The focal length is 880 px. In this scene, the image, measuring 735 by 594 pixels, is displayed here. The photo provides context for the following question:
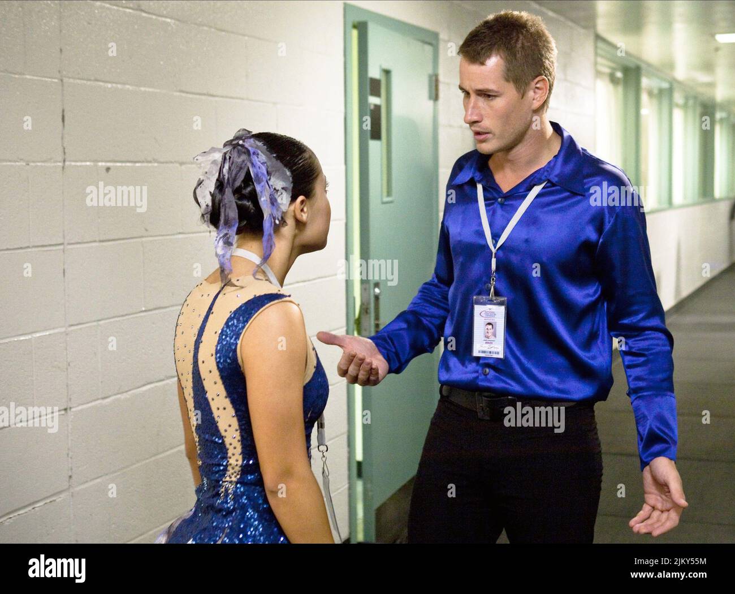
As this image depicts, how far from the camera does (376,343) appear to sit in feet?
6.52

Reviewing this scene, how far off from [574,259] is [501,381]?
0.95ft

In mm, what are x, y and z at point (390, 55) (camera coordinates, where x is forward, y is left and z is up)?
(3689, -99, 1019)

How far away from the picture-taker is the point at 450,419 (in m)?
1.85

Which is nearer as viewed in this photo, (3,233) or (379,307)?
(3,233)

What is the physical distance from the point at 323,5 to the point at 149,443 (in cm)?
174

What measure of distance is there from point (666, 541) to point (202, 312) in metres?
2.82

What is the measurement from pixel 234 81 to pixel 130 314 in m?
0.87

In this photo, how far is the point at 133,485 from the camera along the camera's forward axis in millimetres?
2432

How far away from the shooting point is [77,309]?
87.2 inches

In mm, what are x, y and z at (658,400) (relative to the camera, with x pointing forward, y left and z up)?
(1716, -570, -203)

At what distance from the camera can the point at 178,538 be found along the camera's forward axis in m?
1.56

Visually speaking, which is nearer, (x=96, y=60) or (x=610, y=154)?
(x=96, y=60)

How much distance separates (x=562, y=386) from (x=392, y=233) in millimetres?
2094

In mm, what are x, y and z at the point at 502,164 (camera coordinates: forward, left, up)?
(1917, -295, 289)

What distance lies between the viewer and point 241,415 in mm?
1477

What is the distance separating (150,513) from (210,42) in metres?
1.41

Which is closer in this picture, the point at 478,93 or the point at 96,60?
the point at 478,93

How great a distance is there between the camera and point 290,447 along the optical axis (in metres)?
1.44

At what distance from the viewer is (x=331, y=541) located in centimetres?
154

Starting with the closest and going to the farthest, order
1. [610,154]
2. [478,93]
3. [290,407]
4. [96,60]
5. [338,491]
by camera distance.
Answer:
[290,407]
[478,93]
[96,60]
[338,491]
[610,154]

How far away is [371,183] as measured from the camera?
11.7 ft

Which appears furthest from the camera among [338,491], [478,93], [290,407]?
[338,491]
